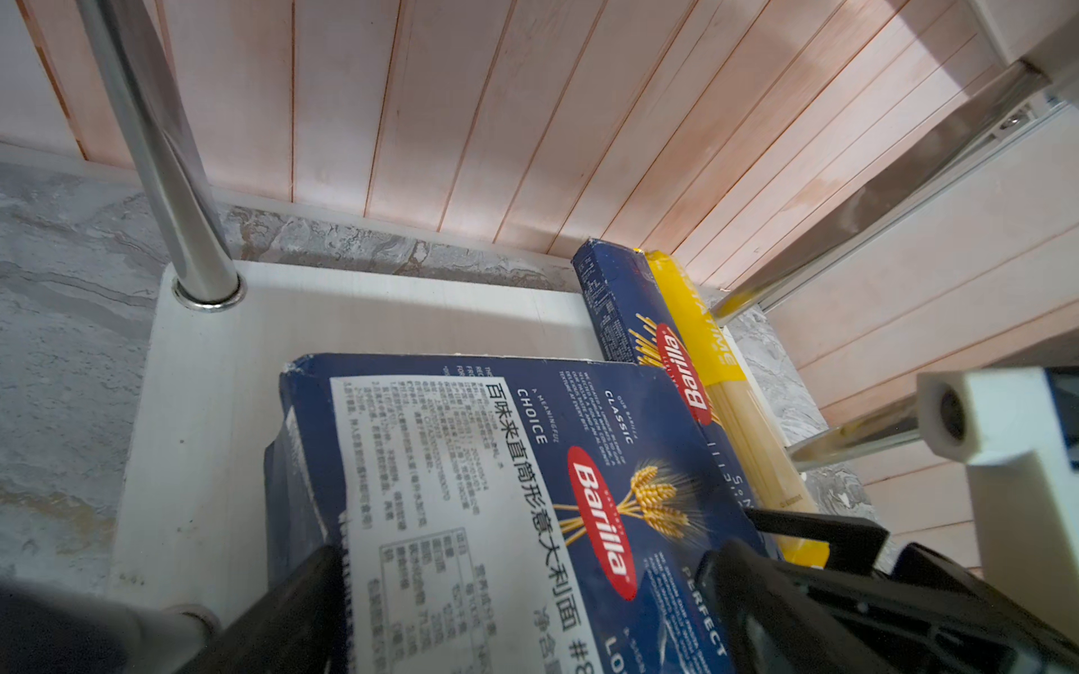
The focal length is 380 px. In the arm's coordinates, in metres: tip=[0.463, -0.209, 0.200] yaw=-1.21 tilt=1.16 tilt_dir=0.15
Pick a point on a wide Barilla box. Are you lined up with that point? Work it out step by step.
Wide Barilla box: at (515, 490)
Going straight down, the gripper lands at: (494, 578)
Gap right in the picture: about 0.006 m
Gap up in the picture: about 0.025 m
Picture right, in the arm's axes = (cos(yaw), sin(yaw)) = (cos(-1.21), sin(-1.21)) = (0.353, -0.936)
Picture up, in the arm's axes = (-sin(yaw), cos(yaw)) = (0.936, 0.353)
Move = gap right * picture right + gap up * picture up = 0.006 * (0.353, -0.936) + 0.025 * (0.936, 0.353) = (0.026, 0.003) m
New position = tip + move = (0.463, -0.209) + (0.026, 0.003) = (0.489, -0.206) m
Distance to move = sqrt(0.026^2 + 0.003^2) = 0.026 m
Lined up (within 0.02 m)? 0.026 >= 0.02, so no
